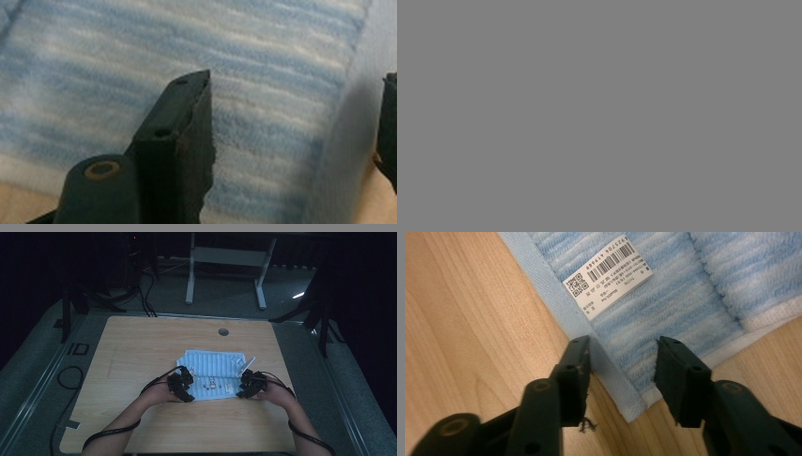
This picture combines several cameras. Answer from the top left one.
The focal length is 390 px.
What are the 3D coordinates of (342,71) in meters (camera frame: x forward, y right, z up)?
(0.119, 0.047, 0.013)

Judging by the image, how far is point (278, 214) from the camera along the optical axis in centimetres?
12.0

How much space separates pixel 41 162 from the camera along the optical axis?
0.130 meters

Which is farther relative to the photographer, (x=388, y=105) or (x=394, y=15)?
(x=394, y=15)

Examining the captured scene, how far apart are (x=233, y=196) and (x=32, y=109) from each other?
2.73 inches

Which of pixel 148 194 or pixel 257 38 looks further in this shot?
pixel 257 38

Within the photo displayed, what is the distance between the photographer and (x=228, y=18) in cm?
12.5

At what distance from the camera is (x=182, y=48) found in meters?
0.127

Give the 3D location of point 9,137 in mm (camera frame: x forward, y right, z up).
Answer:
(132, -58, -8)

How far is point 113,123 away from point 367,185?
84 millimetres

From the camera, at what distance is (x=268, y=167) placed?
12.2 centimetres

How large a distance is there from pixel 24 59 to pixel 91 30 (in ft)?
0.078

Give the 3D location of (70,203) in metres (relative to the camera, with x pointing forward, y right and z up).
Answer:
(0.068, -0.020, -0.015)

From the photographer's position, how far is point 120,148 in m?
0.128

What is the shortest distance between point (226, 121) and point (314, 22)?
0.043 metres

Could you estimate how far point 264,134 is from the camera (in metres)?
0.122

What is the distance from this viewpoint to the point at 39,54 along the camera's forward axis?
5.22 inches

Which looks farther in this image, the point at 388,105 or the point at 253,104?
the point at 253,104

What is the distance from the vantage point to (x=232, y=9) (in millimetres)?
125

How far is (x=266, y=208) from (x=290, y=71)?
4.4cm
